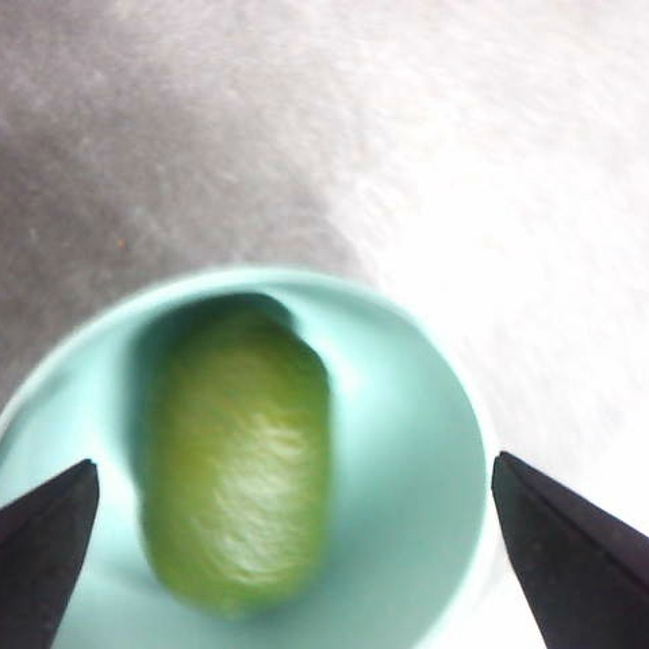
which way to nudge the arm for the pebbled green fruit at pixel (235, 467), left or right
Left.
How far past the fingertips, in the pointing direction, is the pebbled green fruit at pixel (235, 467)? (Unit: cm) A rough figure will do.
Roughly 2 centimeters.
